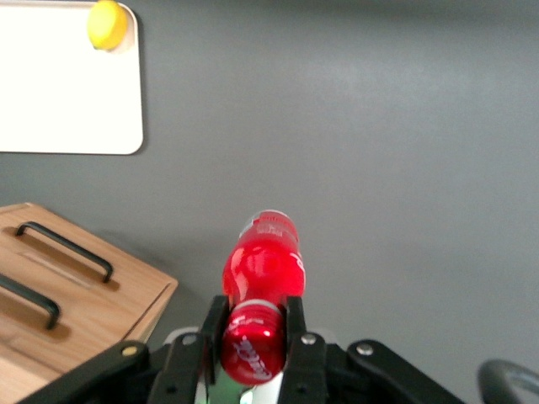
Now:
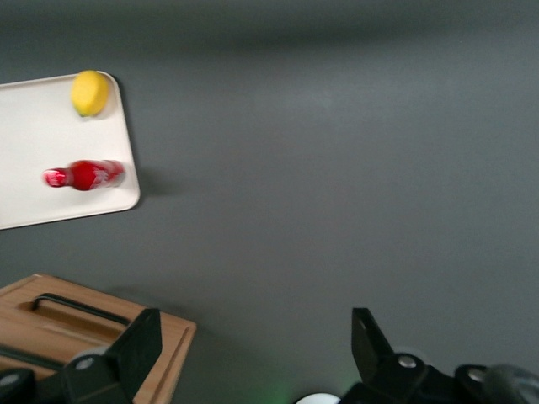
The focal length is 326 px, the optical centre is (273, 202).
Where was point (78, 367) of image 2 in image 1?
on the gripper
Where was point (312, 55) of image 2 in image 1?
[345, 25]
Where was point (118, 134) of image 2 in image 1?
[130, 74]
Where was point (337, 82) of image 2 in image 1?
[366, 58]
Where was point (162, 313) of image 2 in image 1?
[146, 265]
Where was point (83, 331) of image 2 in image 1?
[63, 265]
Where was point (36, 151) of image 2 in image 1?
[45, 77]
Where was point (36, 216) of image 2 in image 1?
[36, 145]
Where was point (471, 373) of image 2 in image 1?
on the gripper
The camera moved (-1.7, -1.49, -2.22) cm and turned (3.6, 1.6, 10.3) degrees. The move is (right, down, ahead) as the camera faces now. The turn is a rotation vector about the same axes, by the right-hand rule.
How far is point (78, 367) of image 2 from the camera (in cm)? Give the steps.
Match in image 1: it moves with the camera, so can't triangulate
Depth ≈ 9.6 cm
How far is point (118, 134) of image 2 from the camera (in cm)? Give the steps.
Match in image 1: (130, 74)
Lens distortion: small
Without the rotation = (130, 74) rotated by (-3.6, -1.6, -10.3) degrees = (103, 123)
Parallax in x = 103 - 118 = -15 px
Pixels from centre = 103 - 273 = -170 px
Depth = (focal length × move right - pixels from centre × move ahead) / parallax = (326 × (-1.7) - (-170) × (-2.22)) / (-15) = (-554.2 - 377.4) / (-15) = -931.6 / (-15) = 62.1 cm
